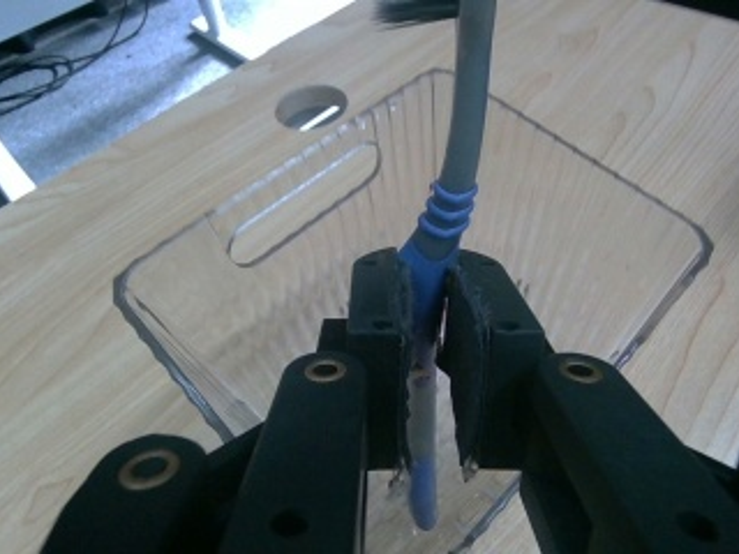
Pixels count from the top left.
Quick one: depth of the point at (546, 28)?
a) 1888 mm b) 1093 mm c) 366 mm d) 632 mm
c
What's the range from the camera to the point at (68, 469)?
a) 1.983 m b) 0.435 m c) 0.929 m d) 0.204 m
d
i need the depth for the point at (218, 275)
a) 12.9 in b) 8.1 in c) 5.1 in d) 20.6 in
c
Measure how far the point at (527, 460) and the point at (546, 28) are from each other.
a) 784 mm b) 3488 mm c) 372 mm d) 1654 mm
c
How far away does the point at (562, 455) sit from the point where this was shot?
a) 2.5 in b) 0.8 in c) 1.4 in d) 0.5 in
a
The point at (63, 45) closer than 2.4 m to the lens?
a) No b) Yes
b
